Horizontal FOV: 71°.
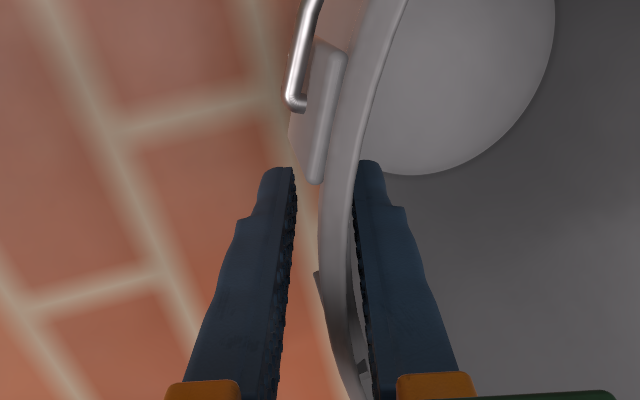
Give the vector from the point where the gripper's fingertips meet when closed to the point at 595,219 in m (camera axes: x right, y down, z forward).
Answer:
(0.180, 0.019, 0.124)

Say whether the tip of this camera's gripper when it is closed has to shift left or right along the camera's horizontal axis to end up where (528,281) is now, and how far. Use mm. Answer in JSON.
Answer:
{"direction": "right", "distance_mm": 128}

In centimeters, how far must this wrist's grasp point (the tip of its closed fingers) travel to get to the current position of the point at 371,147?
20.7

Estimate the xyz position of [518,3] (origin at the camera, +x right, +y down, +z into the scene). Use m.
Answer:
(0.151, -0.149, 0.338)

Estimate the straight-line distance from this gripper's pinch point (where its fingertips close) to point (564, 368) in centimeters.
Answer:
16.3

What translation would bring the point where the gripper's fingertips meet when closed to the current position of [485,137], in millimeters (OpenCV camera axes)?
(142, -48, 216)

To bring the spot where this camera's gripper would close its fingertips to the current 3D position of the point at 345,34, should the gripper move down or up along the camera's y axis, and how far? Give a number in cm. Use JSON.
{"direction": "up", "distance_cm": 4.0}

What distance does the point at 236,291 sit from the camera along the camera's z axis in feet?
0.331

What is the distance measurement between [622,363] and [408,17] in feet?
0.836

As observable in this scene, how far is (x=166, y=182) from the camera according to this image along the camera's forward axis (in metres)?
0.352

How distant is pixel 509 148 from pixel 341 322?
0.325 m

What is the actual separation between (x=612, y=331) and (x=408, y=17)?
241mm

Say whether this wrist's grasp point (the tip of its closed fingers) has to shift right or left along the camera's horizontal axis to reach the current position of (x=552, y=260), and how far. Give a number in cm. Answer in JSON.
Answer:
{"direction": "right", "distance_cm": 14.8}

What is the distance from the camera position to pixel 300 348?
1.498 feet

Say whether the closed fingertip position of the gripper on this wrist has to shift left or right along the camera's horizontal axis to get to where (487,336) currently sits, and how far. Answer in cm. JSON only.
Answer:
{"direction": "right", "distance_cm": 8.7}

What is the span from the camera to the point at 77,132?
0.323 m

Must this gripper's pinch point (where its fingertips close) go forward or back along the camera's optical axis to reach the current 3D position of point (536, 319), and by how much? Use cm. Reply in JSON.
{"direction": "forward", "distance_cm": 8.3}

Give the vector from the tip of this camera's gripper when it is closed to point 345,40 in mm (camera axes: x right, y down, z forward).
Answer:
(6, -37, -47)

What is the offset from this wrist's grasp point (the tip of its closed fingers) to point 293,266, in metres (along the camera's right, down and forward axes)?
(-0.025, 0.067, 0.242)

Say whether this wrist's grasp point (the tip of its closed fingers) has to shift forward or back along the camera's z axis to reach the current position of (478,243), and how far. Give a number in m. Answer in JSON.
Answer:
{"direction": "forward", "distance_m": 0.140}
